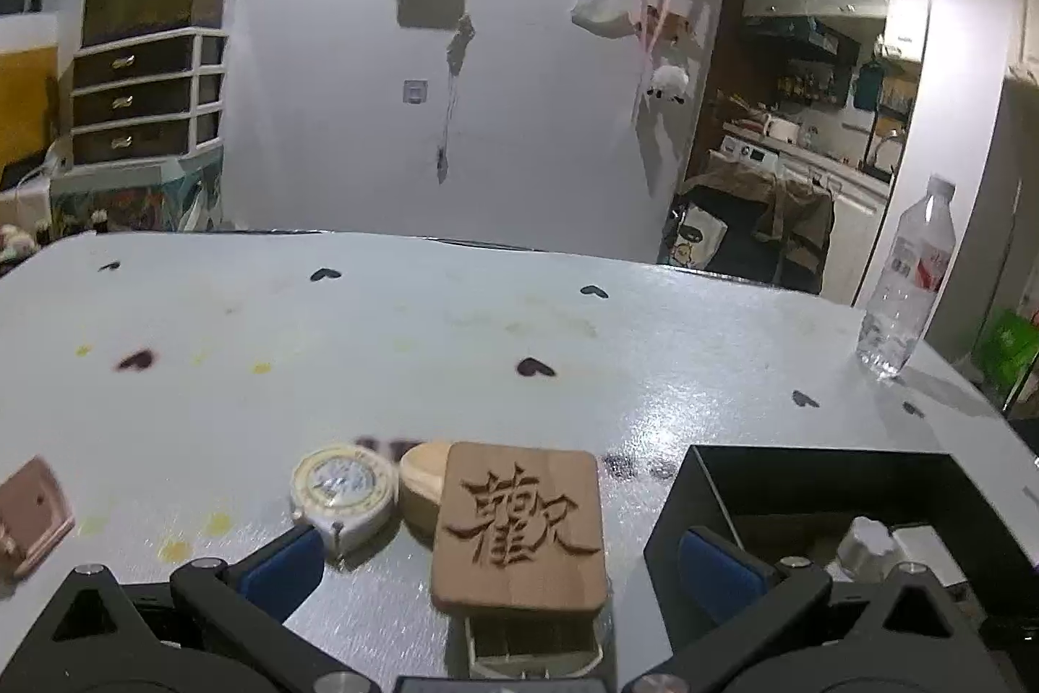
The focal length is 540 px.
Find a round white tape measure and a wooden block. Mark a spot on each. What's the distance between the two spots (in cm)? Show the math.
Round white tape measure: at (340, 488), depth ≈ 23.5 cm
Wooden block: at (520, 521), depth ≈ 19.8 cm
Offset in the image plane ≈ 8.0 cm
Depth offset = 23.5 − 19.8 = 3.7 cm
Total distance = √(offset in the image plane² + depth offset²) = √(8.0² + 3.7²) = 8.8 cm
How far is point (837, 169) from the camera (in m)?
1.84
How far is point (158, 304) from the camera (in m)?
0.38
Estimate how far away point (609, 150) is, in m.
1.15
